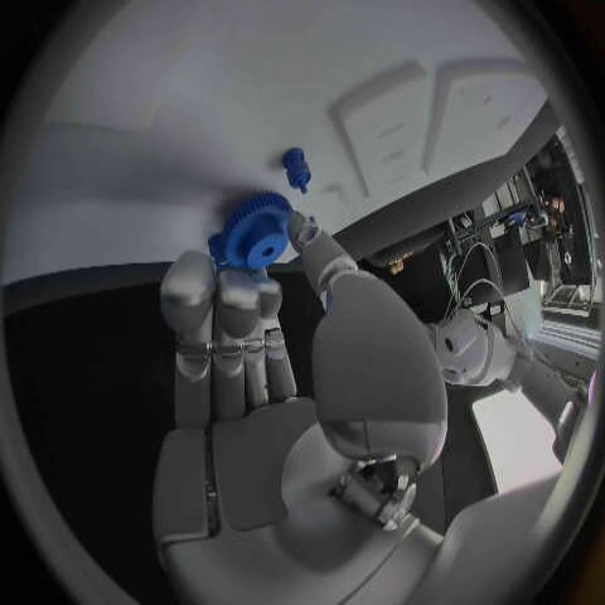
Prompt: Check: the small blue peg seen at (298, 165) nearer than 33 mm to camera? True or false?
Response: False.

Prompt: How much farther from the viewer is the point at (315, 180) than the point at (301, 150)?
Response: Roughly 32 mm.

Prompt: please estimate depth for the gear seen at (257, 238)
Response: Roughly 110 mm.

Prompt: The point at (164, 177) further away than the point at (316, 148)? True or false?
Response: False.

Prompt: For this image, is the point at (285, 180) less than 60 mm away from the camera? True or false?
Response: False.

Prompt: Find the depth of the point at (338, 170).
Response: Roughly 109 mm.

